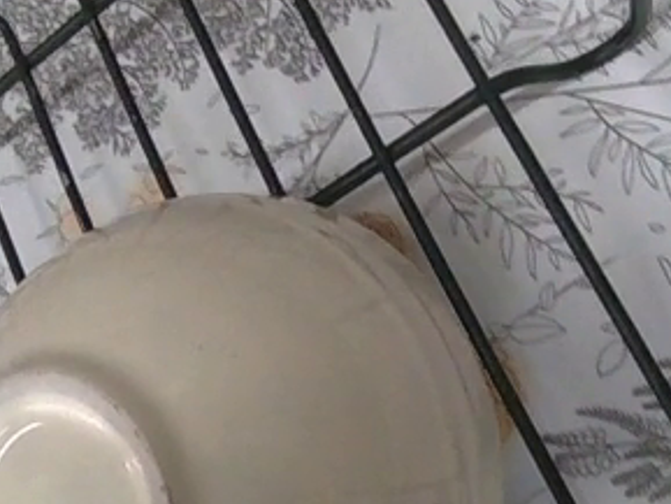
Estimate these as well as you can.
[request] Tell me the distance from the viewpoint to pixel 535,389.
[reply] 20.0 centimetres
[request] How far is pixel 17,231 away from pixel 502,3?
[reply] 15.6 centimetres
[request] Camera-to-pixel 546,277 range?
[reply] 20.0 centimetres
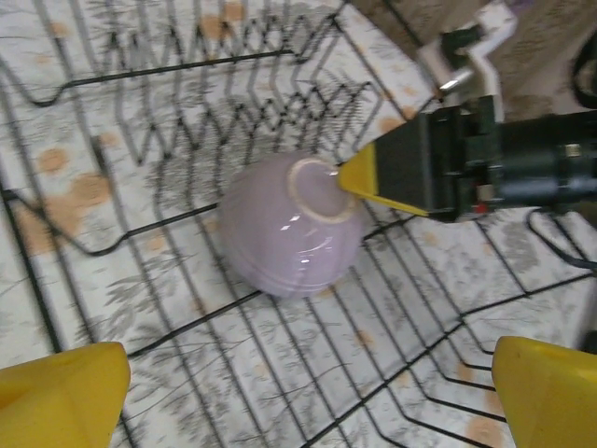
[request] Tell me the distance from the viewpoint to pixel 335,40.
[reply] 47.5 centimetres
[request] How far is pixel 309,271 away from pixel 335,40?
[reply] 35.6 centimetres
[request] Camera-to-pixel 222,69 range?
[reply] 39.1 centimetres
